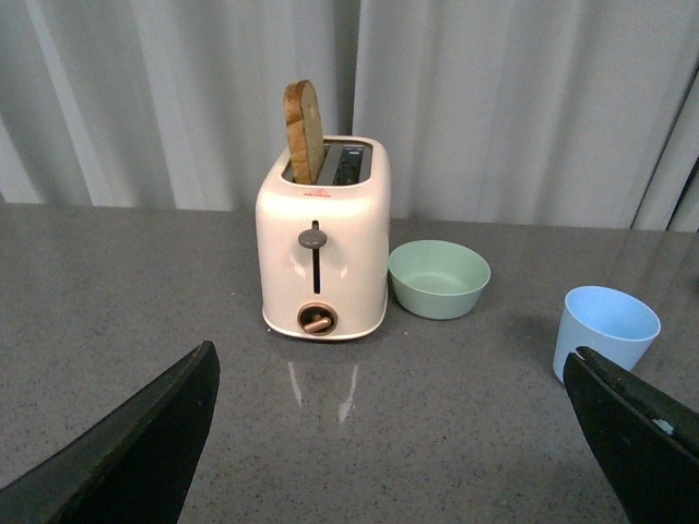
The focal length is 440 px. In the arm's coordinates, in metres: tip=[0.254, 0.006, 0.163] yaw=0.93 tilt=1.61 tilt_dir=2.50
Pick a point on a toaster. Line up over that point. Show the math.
Toaster: pixel (324, 251)
Going straight down, the gripper lands: below the picture
Gap right in the picture ≈ -0.026 m
Gap up in the picture ≈ 0.269 m
Picture right, in the arm's axes = (cos(yaw), sin(yaw)) = (cos(0.93), sin(0.93)) = (0.598, 0.802)
Picture up, in the arm's axes = (-sin(yaw), cos(yaw)) = (-0.802, 0.598)
Move = gap right × picture right + gap up × picture up = -0.026 × (0.598, 0.802) + 0.269 × (-0.802, 0.598) = (-0.231, 0.140) m
Target = tip + move = (0.254, 0.006) + (-0.231, 0.140) = (0.023, 0.146) m
Distance to move = √((-0.231)² + 0.140²) = 0.270 m
Lined up already (within 0.02 m)? 0.270 ≥ 0.02, so no
